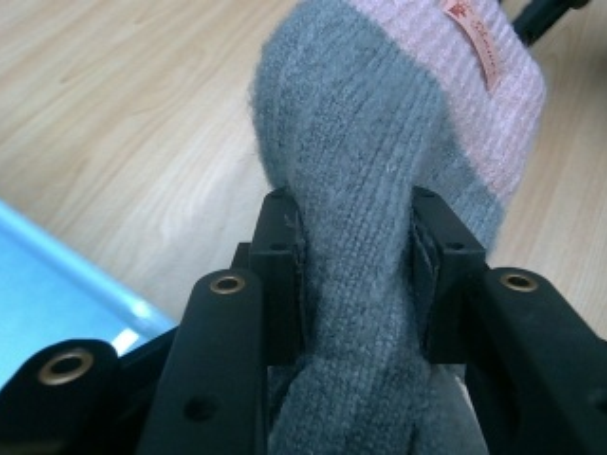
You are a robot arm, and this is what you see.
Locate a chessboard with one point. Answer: There isn't a chessboard in this view.
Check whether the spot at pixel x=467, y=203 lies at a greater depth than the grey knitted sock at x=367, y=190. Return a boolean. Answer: true
